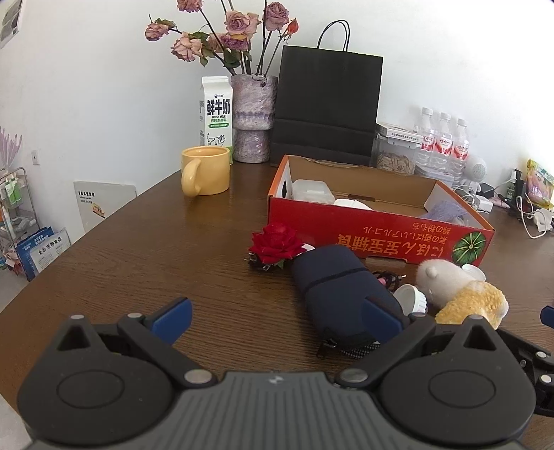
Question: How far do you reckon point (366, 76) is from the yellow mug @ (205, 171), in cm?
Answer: 43.5 centimetres.

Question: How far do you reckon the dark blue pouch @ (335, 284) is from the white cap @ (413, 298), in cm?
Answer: 7.0 centimetres.

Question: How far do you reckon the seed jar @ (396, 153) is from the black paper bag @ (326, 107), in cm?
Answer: 20.9 centimetres.

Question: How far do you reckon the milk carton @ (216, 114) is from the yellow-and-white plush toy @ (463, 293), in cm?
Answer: 60.8 centimetres.

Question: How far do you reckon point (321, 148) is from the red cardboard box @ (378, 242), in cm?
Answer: 39.2 centimetres.

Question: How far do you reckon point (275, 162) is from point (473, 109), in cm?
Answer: 63.4 centimetres.

